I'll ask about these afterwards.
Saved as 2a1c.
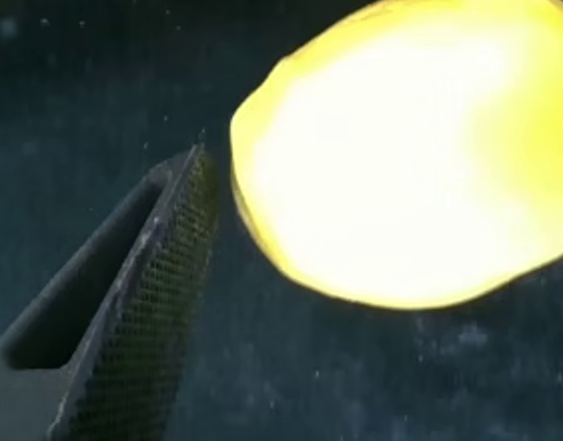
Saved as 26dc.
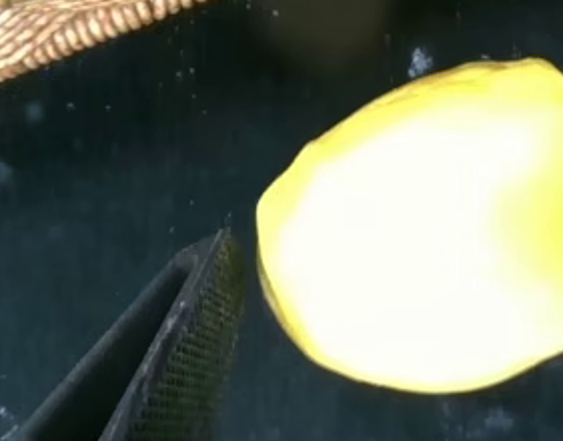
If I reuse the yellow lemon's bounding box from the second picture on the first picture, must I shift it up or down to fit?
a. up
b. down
a
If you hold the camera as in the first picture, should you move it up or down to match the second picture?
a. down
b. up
b
